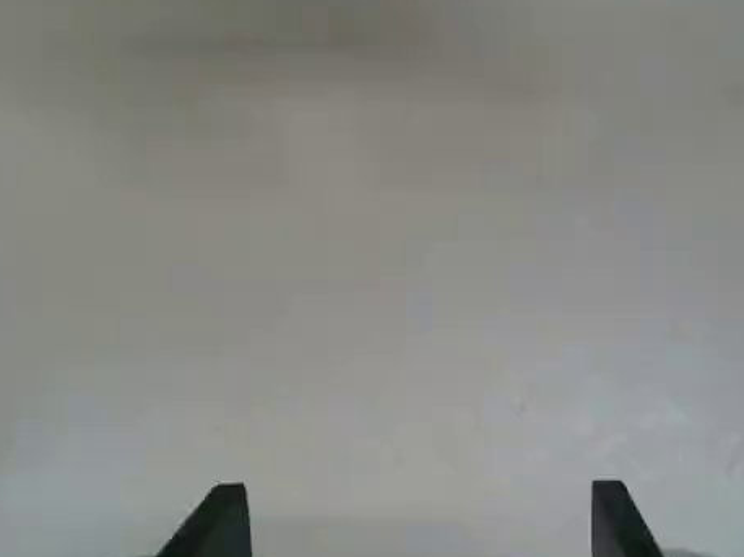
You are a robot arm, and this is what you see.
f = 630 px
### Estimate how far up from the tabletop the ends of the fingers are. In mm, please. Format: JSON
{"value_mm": 96}

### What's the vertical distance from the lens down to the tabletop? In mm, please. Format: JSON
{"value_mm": 232}

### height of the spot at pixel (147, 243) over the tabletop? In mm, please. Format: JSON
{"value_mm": 0}

